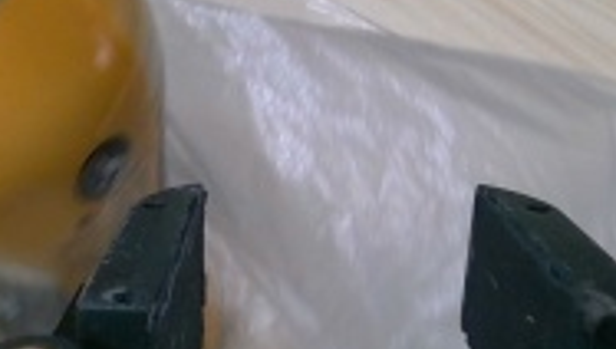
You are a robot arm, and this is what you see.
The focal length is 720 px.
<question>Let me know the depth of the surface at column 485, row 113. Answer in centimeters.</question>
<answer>25</answer>
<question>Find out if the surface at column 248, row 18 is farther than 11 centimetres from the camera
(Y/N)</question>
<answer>Y</answer>
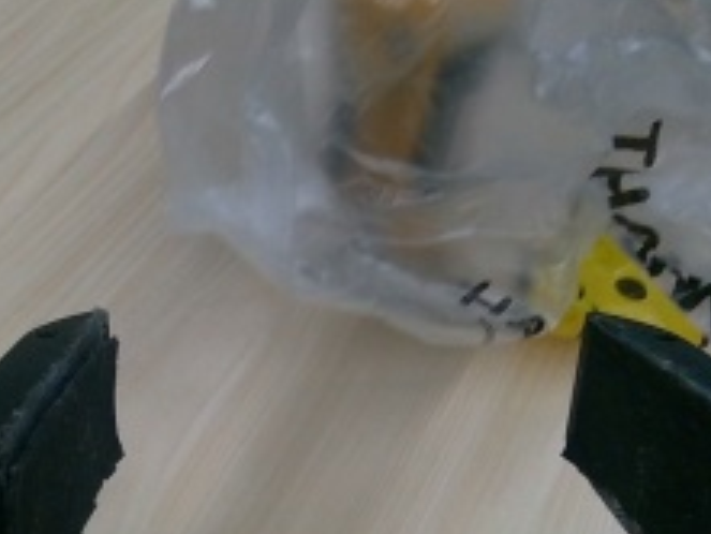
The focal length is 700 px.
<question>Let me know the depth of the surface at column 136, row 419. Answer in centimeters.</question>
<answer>25</answer>
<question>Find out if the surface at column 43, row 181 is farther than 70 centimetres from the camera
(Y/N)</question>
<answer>N</answer>
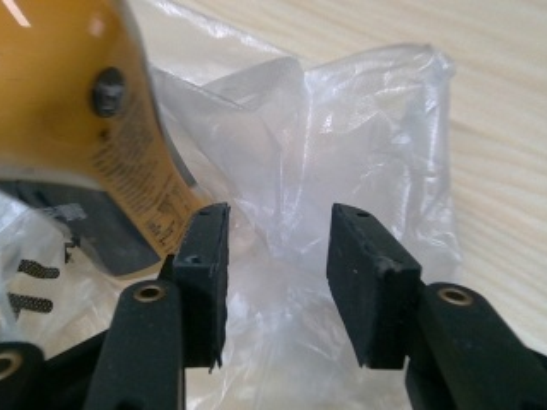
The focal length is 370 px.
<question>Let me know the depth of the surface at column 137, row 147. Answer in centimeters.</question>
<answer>10</answer>
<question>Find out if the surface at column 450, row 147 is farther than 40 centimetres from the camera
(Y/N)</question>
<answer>N</answer>
